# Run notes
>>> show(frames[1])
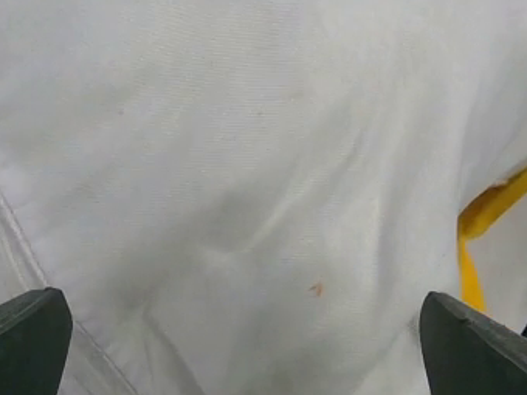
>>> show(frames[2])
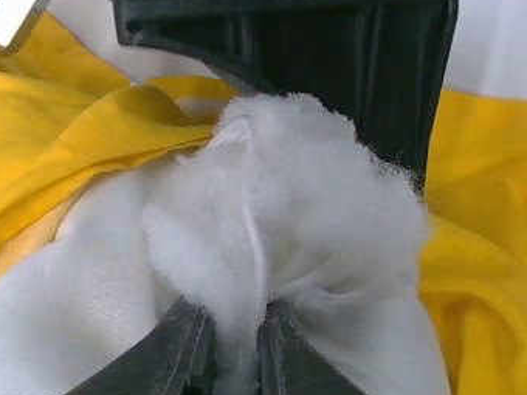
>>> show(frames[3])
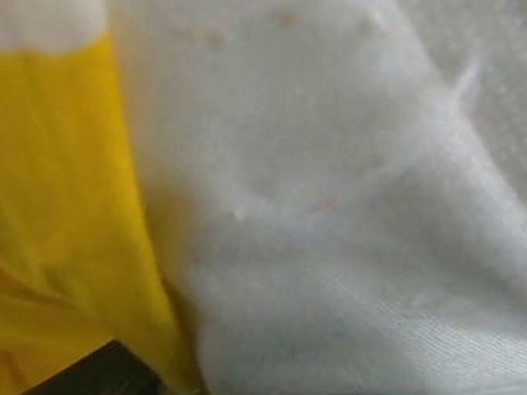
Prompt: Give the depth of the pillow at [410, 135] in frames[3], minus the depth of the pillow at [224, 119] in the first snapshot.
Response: -10.7 cm.

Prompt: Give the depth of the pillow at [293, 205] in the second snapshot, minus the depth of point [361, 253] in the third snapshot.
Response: 5.4 cm.

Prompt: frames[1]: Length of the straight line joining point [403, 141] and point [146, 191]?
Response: Approximately 8.2 cm.

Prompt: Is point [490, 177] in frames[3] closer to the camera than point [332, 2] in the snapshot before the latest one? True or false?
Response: True.

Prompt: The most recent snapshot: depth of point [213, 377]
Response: Approximately 8.2 cm.

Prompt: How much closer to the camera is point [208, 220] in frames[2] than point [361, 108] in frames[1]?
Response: 6.0 cm.

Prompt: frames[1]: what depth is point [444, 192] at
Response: Approximately 20.3 cm.

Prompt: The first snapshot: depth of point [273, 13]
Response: Approximately 17.9 cm.

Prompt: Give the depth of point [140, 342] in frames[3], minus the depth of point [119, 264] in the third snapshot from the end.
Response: -9.6 cm.

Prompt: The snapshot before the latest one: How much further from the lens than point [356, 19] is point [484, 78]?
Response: Approximately 10.1 cm.

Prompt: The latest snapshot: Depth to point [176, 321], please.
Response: Approximately 8.3 cm.

